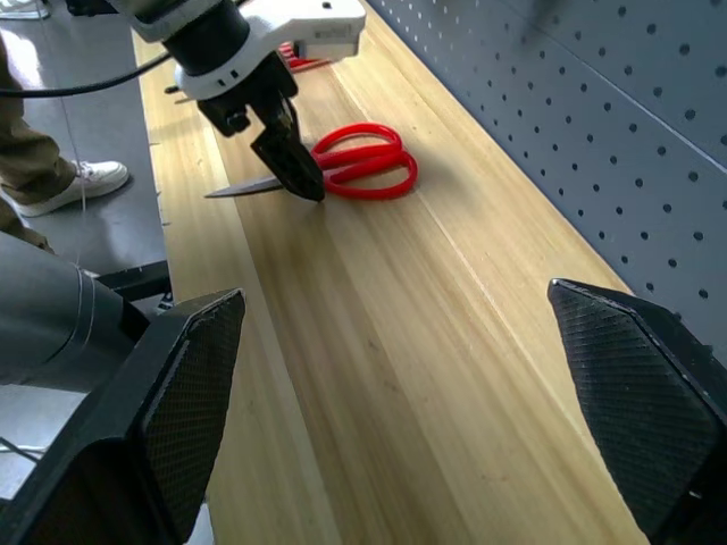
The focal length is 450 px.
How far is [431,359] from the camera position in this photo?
0.259 meters

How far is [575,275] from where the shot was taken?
307mm

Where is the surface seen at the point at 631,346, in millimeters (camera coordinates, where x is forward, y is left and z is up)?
(74, -45, -13)

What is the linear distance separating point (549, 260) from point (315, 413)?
0.194 metres

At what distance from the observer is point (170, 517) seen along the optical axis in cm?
6.3

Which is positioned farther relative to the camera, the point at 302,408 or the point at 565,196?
the point at 565,196

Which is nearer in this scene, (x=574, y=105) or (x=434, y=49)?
(x=574, y=105)

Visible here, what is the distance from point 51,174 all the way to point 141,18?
1.069 meters

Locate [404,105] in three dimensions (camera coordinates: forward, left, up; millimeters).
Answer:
(426, -44, 158)

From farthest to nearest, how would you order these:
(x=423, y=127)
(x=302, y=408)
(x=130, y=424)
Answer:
1. (x=423, y=127)
2. (x=302, y=408)
3. (x=130, y=424)

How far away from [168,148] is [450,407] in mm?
301

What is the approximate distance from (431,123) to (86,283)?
32.7 centimetres

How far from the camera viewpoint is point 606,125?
0.289m

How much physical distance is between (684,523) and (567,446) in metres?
0.186

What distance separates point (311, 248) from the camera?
1.013 ft

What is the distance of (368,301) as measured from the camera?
0.928ft

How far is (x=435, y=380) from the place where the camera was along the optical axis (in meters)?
0.250

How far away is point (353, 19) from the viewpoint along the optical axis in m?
0.263

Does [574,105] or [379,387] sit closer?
[379,387]

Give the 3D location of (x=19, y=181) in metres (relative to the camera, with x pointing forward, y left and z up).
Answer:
(1.038, 0.797, 0.211)

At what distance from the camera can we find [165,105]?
41.1 centimetres

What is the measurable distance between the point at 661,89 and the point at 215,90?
0.843ft

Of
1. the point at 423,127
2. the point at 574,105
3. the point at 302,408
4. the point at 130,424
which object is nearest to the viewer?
the point at 130,424
